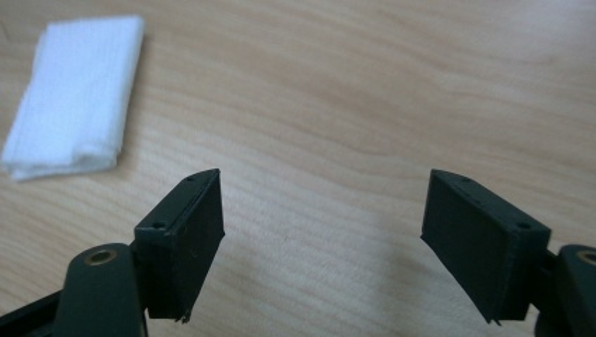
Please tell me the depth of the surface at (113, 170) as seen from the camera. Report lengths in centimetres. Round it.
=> Approx. 14 cm.
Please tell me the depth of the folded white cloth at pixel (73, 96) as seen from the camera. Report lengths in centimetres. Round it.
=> Approx. 14 cm.
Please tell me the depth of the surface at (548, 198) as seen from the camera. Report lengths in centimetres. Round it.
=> Approx. 13 cm.
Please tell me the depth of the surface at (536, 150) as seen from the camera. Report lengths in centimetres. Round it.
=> Approx. 14 cm.
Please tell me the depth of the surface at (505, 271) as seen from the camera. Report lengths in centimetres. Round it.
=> Approx. 7 cm.
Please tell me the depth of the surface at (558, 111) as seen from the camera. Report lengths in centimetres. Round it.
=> Approx. 15 cm.
